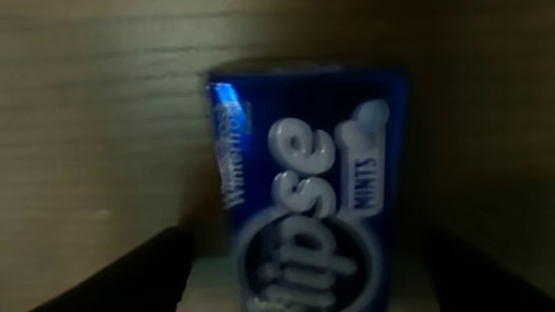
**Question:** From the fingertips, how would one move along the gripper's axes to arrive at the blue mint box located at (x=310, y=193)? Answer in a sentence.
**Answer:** In the end effector's own frame, reaching the blue mint box located at (x=310, y=193) takes a move of 0.1 centimeters left, 3.0 centimeters up and 2.0 centimeters back.

